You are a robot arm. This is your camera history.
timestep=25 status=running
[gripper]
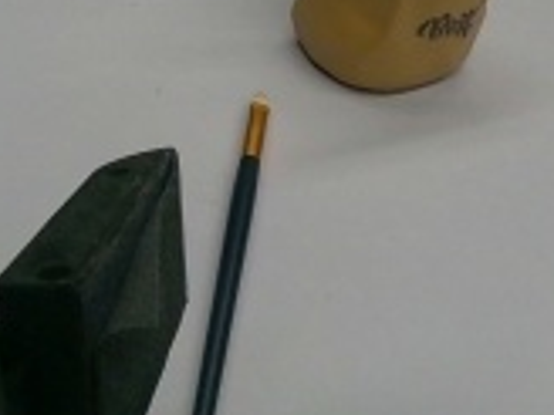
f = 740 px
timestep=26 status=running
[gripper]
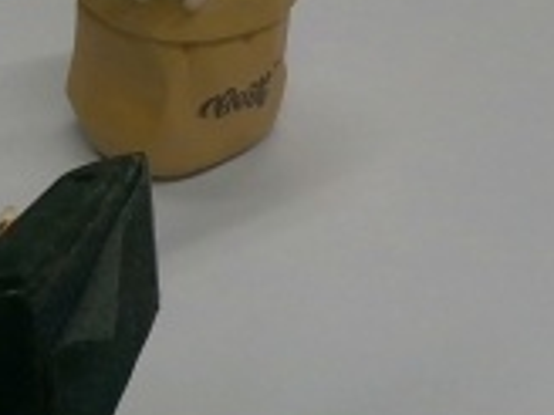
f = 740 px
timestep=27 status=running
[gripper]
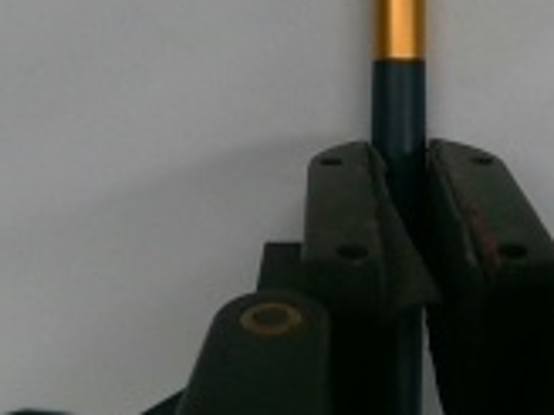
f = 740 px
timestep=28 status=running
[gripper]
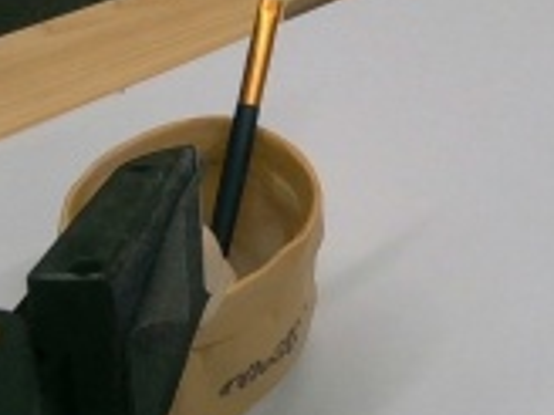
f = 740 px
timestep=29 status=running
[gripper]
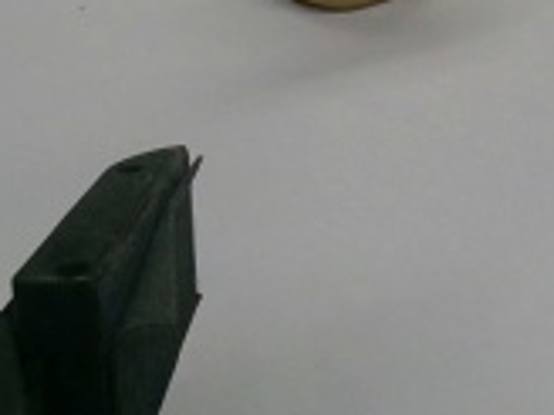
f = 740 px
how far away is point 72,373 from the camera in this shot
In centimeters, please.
About 7.3 cm
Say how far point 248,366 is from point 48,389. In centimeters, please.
About 10.5 cm
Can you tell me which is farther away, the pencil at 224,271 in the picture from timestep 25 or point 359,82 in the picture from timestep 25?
Point 359,82 in the picture from timestep 25
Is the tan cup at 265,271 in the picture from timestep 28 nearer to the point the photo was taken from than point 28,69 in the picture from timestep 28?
Yes
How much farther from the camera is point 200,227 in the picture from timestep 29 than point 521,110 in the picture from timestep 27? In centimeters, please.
9.8 cm
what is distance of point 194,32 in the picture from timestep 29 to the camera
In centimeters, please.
About 25.7 cm
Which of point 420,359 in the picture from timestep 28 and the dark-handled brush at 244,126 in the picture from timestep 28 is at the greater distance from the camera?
Point 420,359 in the picture from timestep 28
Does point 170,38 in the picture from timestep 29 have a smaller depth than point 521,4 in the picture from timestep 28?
Yes
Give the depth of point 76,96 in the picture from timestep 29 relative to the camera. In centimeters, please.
About 22.7 cm
